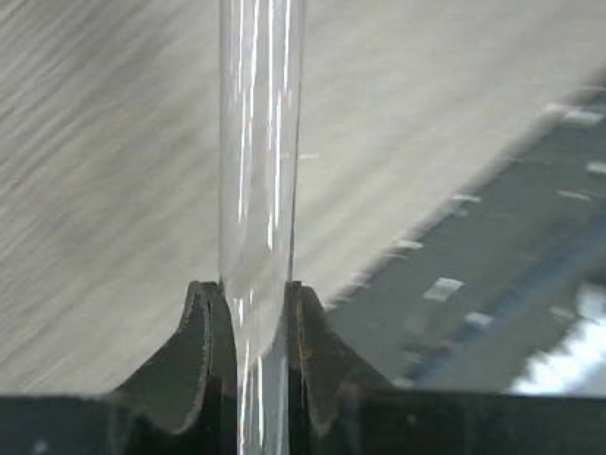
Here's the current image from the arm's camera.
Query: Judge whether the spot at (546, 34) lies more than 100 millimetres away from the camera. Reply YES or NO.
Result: YES
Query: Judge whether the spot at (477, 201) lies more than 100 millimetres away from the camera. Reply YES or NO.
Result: YES
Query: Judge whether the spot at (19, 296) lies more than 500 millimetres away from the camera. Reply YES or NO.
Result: NO
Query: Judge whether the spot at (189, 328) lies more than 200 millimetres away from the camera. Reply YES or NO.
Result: NO
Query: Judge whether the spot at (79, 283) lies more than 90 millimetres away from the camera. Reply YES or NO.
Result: YES
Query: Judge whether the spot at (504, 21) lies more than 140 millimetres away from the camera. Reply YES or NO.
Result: YES
